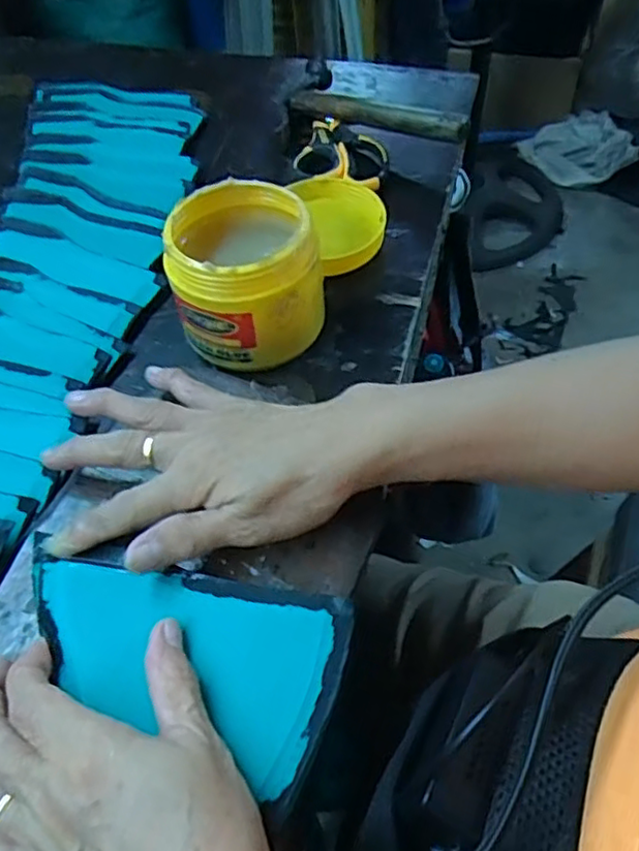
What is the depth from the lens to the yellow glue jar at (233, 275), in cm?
42.3
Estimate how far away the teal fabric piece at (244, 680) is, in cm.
30.5
